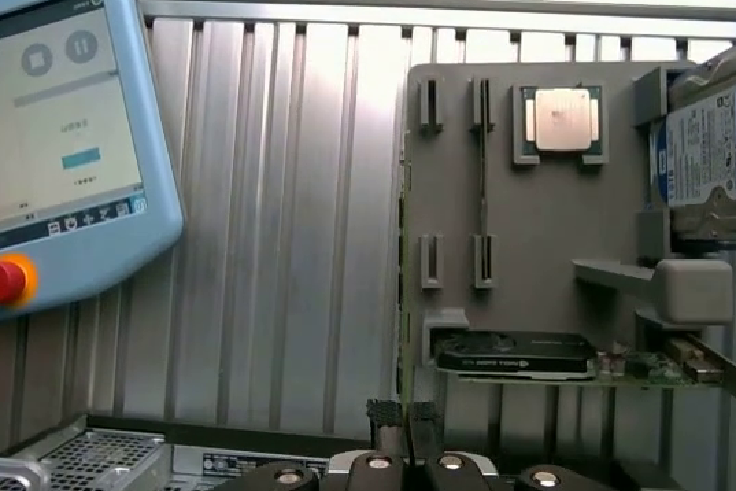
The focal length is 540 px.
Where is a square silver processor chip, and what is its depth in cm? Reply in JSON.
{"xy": [562, 121], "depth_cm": 36.9}
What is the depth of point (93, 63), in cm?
37.5
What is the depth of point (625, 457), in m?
0.378
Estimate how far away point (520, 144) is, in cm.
37.4
